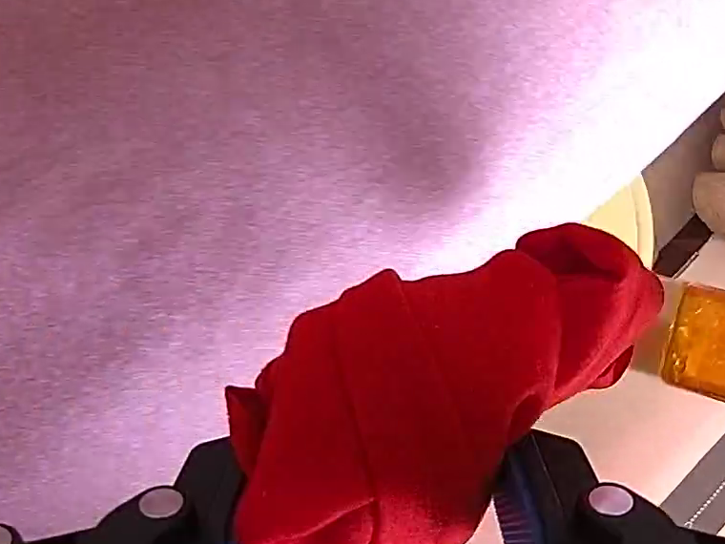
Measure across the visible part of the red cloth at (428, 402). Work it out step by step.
Physical size ≈ 3.8 cm
Edge pixels: (327, 304), (496, 468)
Size in pixels = √((496 - 327)² + (468 - 304)²) = 235 px
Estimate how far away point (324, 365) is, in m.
0.089
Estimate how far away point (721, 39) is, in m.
0.246
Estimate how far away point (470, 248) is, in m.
0.214
